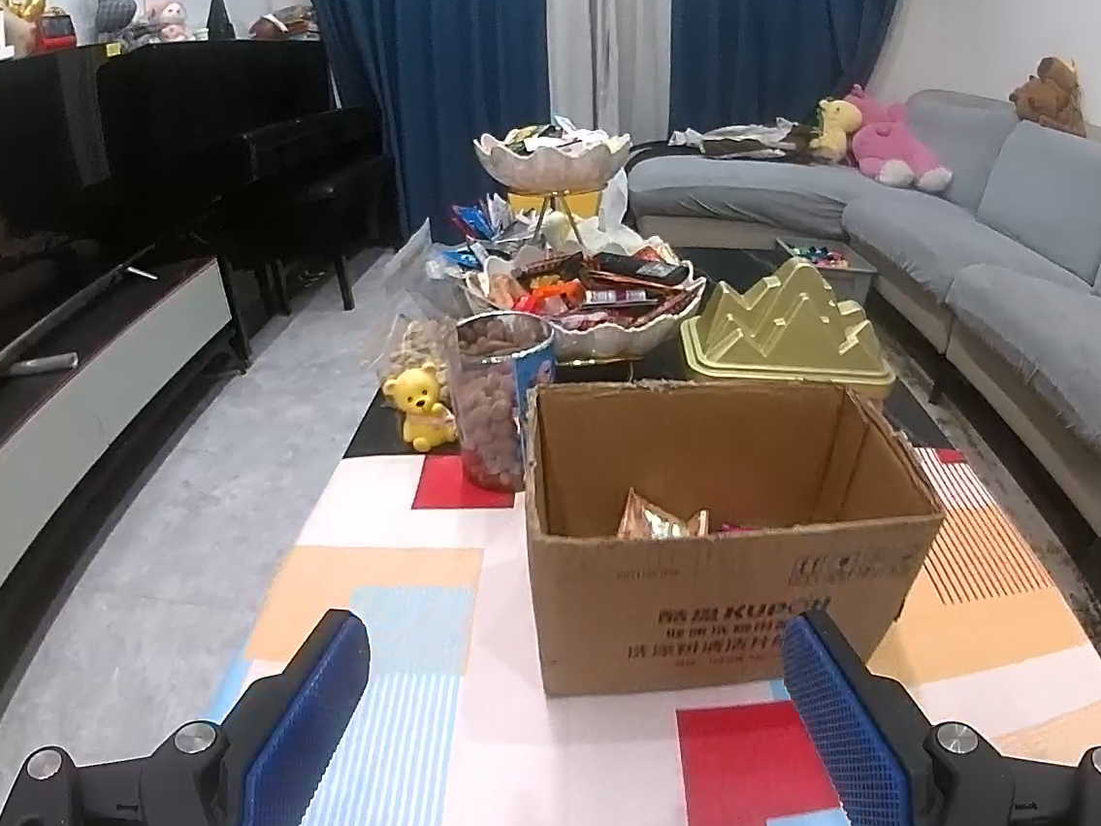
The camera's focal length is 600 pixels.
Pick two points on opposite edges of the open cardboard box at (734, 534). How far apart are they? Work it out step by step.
Real size ≈ 20.2 cm
Opposite edges: (728, 383), (741, 683)
Size in pixels = √((741 − 728)² + (683 − 383)²) = 300 px
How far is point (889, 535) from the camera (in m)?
0.285
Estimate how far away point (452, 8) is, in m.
1.996
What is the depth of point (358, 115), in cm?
207.1
